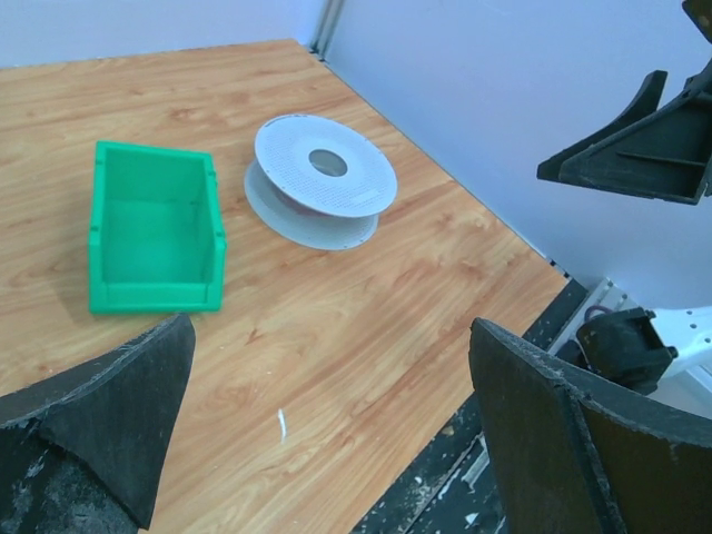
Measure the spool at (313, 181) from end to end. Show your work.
Real size: about 17.2 cm
Endpoints: (256, 158), (384, 210)
Size in the image = sqrt((384 - 256)^2 + (210 - 158)^2) = 138 px
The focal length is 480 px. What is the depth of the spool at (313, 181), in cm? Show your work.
Distance from the camera = focal length * real size / size in the image = 480 * 17.2 / 138 = 59.8 cm
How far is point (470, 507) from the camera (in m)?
0.475
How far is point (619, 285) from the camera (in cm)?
82.0
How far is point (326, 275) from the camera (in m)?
0.603
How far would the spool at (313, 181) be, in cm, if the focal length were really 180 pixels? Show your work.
Distance from the camera = focal length * real size / size in the image = 180 * 17.2 / 138 = 22.4 cm
